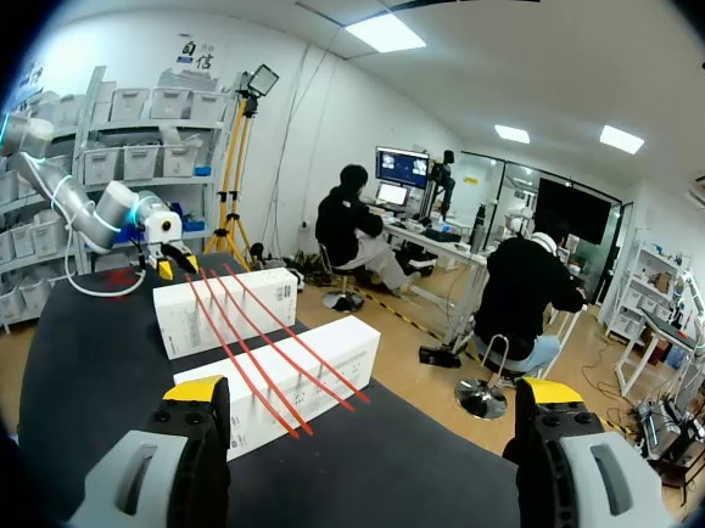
[request] need distance the surface at column 423, row 181 to the surface at column 550, row 245
Answer in m. Tell me briefly.
[reply] About 1.53m apart.
[request] What's the z-distance of the surface at column 348, row 303 from the camera, in m? Tell me briefly.
[reply] That's 2.23m.
[request] What's the spatial distance between the surface at column 540, row 140 and the surface at column 569, row 166, in m? Tell me briefly.
[reply] They're about 1.19m apart.
